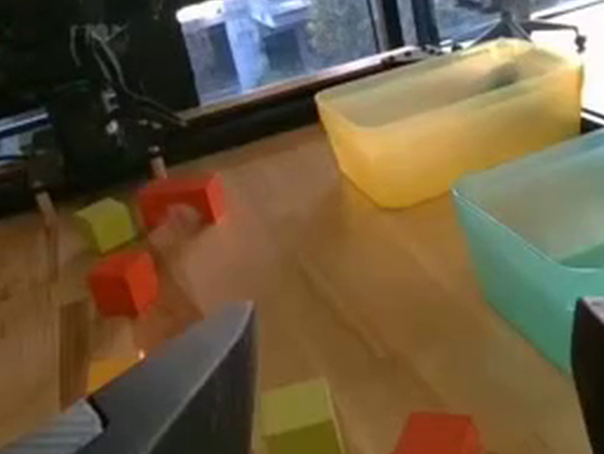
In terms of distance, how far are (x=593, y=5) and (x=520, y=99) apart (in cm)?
383.2

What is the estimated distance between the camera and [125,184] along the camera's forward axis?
2.426ft

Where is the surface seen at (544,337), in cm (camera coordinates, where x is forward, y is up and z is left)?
(36.2, -5.3, -11.7)

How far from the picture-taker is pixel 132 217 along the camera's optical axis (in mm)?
655

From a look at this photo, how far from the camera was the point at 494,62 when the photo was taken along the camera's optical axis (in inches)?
25.94

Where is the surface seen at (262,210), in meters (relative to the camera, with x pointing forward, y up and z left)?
(0.609, 0.013, 0.030)

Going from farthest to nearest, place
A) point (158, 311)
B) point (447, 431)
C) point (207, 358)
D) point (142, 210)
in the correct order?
point (142, 210) > point (158, 311) > point (447, 431) > point (207, 358)

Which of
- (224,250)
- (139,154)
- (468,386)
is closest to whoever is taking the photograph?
(468,386)

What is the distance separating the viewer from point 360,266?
0.491 m

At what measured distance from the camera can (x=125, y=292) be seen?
496 millimetres

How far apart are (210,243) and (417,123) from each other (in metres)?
0.177

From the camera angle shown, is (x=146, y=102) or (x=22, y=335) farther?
(x=146, y=102)

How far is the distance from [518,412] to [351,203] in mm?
272

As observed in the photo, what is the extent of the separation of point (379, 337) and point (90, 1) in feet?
1.064

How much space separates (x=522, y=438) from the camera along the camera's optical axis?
12.82 inches

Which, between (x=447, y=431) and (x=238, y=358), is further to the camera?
(x=447, y=431)

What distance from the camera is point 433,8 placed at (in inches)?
133.97

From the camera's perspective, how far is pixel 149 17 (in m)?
0.600

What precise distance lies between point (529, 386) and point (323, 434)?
4.07 inches

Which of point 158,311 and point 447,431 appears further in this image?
point 158,311

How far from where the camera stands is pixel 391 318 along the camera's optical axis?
43.0cm

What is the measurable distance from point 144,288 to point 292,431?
217mm

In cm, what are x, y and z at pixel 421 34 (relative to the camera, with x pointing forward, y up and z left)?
(341.9, 87.8, -54.9)
